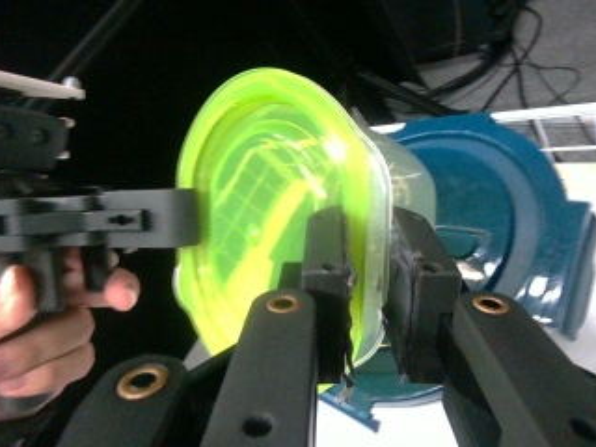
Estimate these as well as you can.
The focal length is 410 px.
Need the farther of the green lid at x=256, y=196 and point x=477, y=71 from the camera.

point x=477, y=71

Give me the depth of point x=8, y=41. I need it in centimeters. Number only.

91.1

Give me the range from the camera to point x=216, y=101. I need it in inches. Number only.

6.6

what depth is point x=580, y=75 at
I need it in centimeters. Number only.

131.0

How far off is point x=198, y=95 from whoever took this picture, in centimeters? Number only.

115.5

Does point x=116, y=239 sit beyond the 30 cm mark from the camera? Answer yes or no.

no

